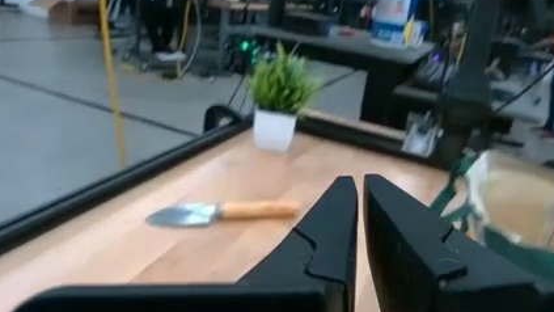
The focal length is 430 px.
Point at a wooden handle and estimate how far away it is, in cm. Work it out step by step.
Pixel: (239, 210)
Edge pixels: (221, 211), (298, 208)
Apparent size = sqrt((298 - 221)^2 + (211 - 208)^2) = 77 px
Physical size ≈ 9.2 cm
Depth = focal length * physical size / apparent size = 430 * 9.2 / 77 = 51.4 cm
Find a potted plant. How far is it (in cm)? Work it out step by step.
Pixel: (282, 84)
Edge pixels: (255, 140), (296, 57)
Apparent size = sqrt((296 - 255)^2 + (140 - 57)^2) = 93 px
Physical size ≈ 15.2 cm
Depth = focal length * physical size / apparent size = 430 * 15.2 / 93 = 70.3 cm
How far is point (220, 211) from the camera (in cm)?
48.0
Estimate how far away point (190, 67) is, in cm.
492.8
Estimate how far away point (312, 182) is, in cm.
61.8
